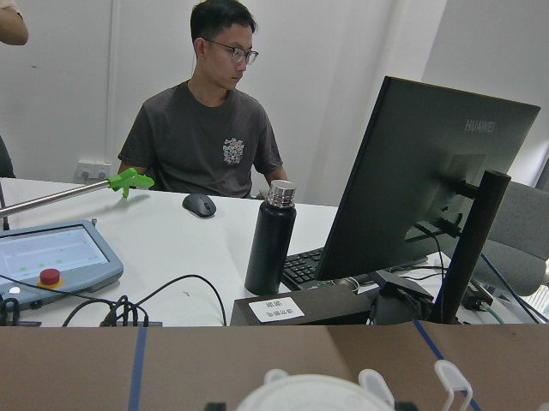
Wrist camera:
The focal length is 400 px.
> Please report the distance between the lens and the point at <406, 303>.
That's 772 mm.
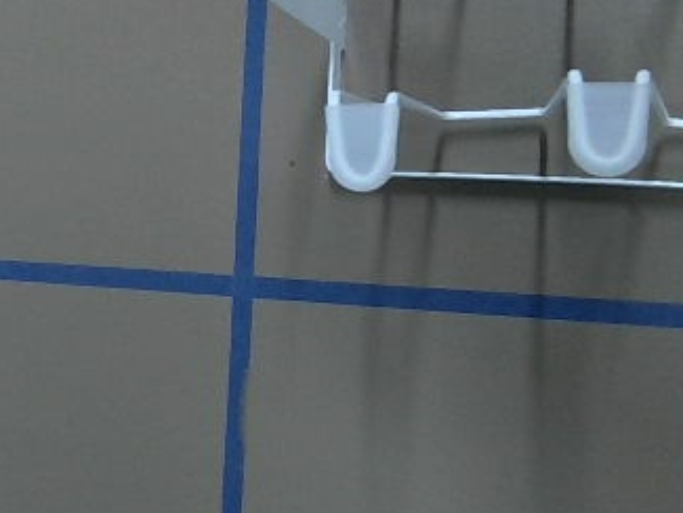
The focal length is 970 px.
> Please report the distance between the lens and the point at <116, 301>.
That's 458 mm.
